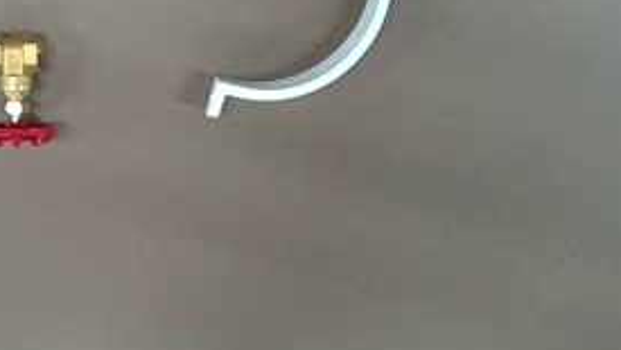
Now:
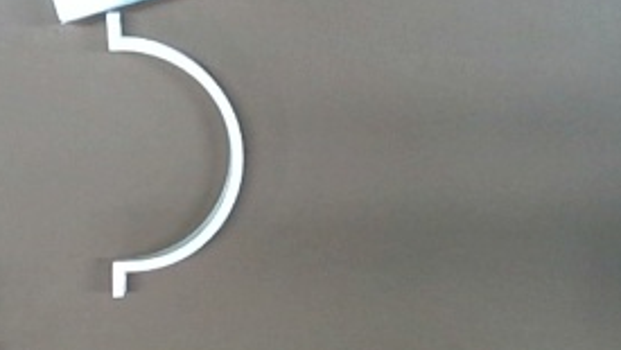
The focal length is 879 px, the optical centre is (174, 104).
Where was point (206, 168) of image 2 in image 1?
[337, 14]
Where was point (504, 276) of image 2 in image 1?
[572, 200]
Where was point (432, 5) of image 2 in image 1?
out of view
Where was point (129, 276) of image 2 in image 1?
[228, 100]
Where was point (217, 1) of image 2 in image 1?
out of view
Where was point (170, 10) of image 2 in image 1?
out of view
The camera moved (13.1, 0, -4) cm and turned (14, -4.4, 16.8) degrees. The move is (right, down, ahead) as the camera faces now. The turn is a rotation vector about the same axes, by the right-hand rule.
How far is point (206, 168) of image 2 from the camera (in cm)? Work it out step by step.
Same point in image 1: (337, 14)
Lens distortion: small
Without the rotation = (337, 14) rotated by (-14, 4.4, -16.8) degrees = (405, 173)
Disparity in x = 405 − 206 = 199 px
Pixels from centre = 405 − 174 = 231 px
Depth = (focal length × move right − pixels from centre × move ahead) / disparity = (879 × 13.1 − 231 × (-4)) / 199 = (11514.9 − (-924)) / 199 = 12438.9 / 199 = 62.5 cm
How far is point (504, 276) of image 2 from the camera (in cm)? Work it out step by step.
Same point in image 1: (572, 200)
Lens distortion: small
Without the rotation = (572, 200) rotated by (-14, 4.4, -16.8) degrees = (720, 290)
Disparity in x = 720 − 504 = 216 px
Pixels from centre = 720 − 174 = 546 px
Depth = (focal length × move right − pixels from centre × move ahead) / disparity = (879 × 13.1 − 546 × (-4)) / 216 = (11514.9 − (-2184)) / 216 = 13698.9 / 216 = 63.4 cm
